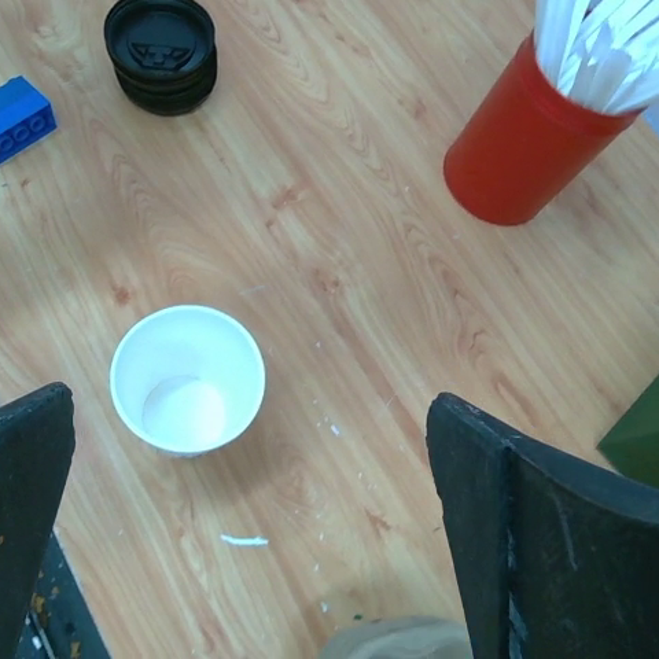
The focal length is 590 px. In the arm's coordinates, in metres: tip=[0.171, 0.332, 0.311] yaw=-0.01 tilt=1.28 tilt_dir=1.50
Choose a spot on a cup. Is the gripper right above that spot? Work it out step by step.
Cup: at (532, 140)
Going straight down, the gripper lands at: (195, 512)
Error right in the image ≈ 0.244 m
Error up in the image ≈ 0.270 m
Image right, in the arm's axes = (cos(yaw), sin(yaw)) = (cos(-0.01), sin(-0.01)) = (1.000, -0.010)
Image up, in the arm's axes = (-sin(yaw), cos(yaw)) = (0.010, 1.000)
Move = error right × image right + error up × image up = 0.244 × (1.000, -0.010) + 0.270 × (0.010, 1.000) = (0.247, 0.268) m
New position = tip + move = (0.171, 0.332) + (0.247, 0.268) = (0.418, 0.600) m
Distance to move = √(0.247² + 0.268²) = 0.364 m
Lined up (within 0.02 m)? 0.364 ≥ 0.02, so no
